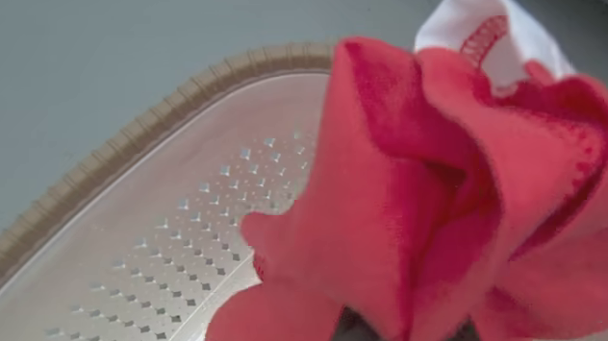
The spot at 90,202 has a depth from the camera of 211 mm.
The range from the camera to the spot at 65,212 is 206 mm.
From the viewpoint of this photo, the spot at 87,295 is 239 mm away.
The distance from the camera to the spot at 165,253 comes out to 265 mm.
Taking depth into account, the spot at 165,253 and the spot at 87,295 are 41 mm apart.
